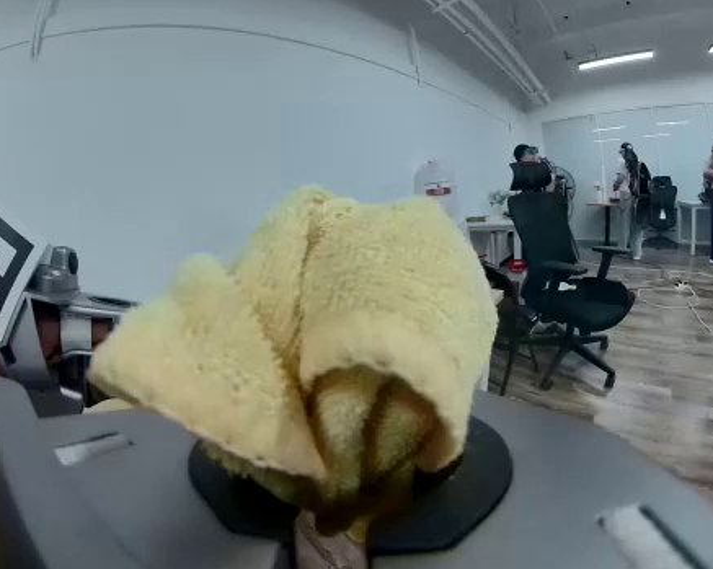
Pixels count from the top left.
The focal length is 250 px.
Less than 2 m from the camera: is that where the spot at column 294, row 57 is? Yes or no?

Yes.

Less than 0.8 m from the camera: is that where the spot at column 498, row 224 is? Yes or no?

No.

Less than 2 m from the camera: is that where the spot at column 216, row 199 is? Yes or no?

Yes.

Less than 2 m from the camera: is that where the spot at column 199, row 232 is? Yes or no?

Yes.

Less than 0.6 m from the camera: is that where the spot at column 343, row 116 is? Yes or no?

No.

Less than 0.7 m from the camera: is that where the spot at column 380, row 38 is? Yes or no?

No.

Distance between the spot at column 483, row 123 and the spot at column 216, row 199 please
No need to be exact.

3.1 m.

In the actual world, the spot at column 294, row 57 is how far from the spot at column 380, row 38? No need to be exact.

0.9 m.

